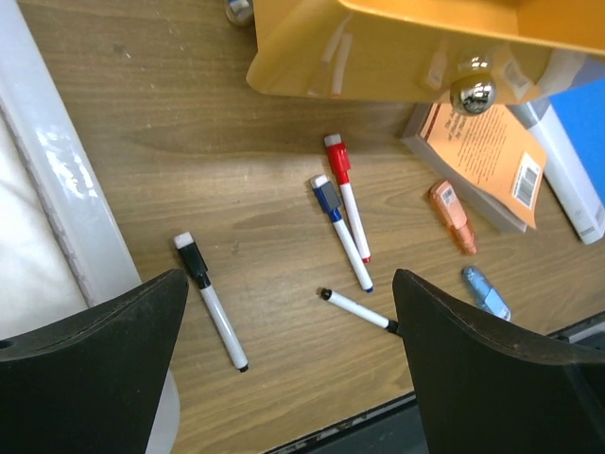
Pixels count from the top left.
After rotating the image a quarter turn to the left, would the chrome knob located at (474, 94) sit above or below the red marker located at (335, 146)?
above
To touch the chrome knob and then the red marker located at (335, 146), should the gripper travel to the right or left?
left
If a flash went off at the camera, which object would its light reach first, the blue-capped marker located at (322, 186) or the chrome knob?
the chrome knob
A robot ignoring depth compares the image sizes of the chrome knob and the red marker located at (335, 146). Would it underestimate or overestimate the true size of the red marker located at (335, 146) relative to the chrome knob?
underestimate
